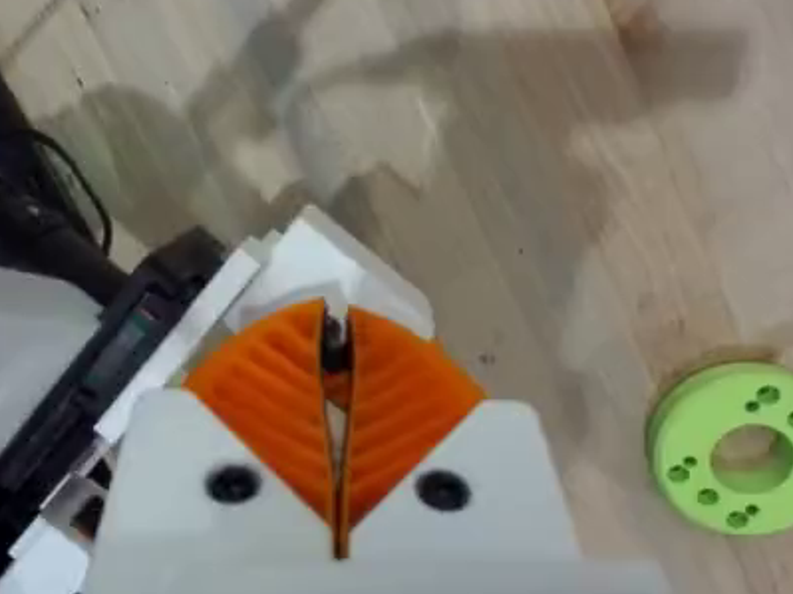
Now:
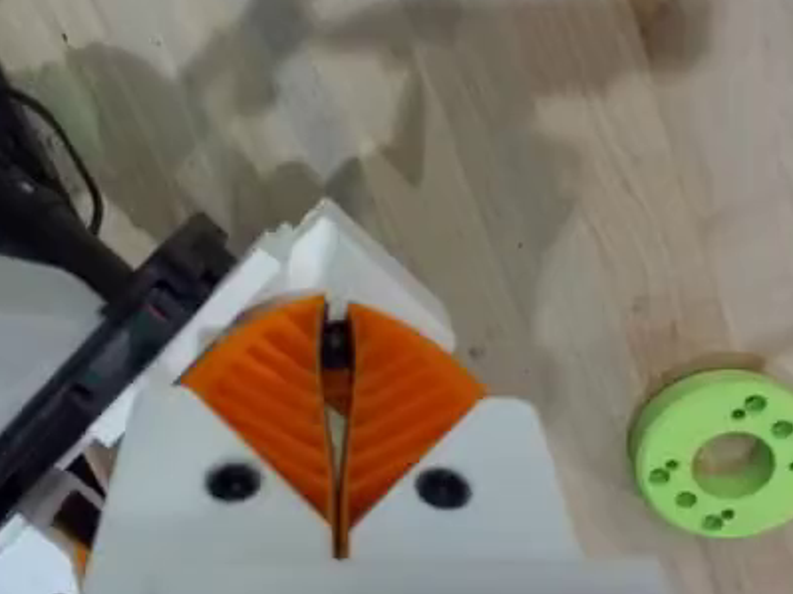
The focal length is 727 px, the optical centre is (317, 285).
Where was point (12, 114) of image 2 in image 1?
[35, 156]
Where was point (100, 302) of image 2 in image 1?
[97, 308]
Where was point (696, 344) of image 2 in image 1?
[705, 339]
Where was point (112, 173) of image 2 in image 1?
[129, 205]
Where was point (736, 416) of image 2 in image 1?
[750, 408]
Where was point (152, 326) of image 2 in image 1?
[147, 329]
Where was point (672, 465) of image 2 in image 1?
[691, 462]
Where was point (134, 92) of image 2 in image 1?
[145, 128]
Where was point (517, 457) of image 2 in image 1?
on the gripper
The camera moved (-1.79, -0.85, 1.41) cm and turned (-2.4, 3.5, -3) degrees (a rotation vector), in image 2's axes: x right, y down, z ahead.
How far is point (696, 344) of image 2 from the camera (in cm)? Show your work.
In image 1: (705, 339)
Lens distortion: small
Without the rotation = (705, 339) rotated by (2.4, -3.5, 3) degrees = (646, 326)
Disparity in x = 646 - 696 = -50 px
Pixels from centre = 646 - 317 = 329 px
Depth = (focal length * move right - pixels from centre * move ahead) / disparity = (727 * (-1.79) - 329 * 1.41) / (-50) = (-1301.33 - 463.89) / (-50) = -1765.22 / (-50) = 35.3 cm
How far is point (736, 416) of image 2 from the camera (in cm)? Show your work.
In image 1: (750, 408)
Lens distortion: small
Without the rotation = (750, 408) rotated by (2.4, -3.5, 3) degrees = (683, 394)
Disparity in x = 683 - 736 = -53 px
Pixels from centre = 683 - 317 = 366 px
Depth = (focal length * move right - pixels from centre * move ahead) / disparity = (727 * (-1.79) - 366 * 1.41) / (-53) = (-1301.33 - 516.06) / (-53) = -1817.39 / (-53) = 34.3 cm
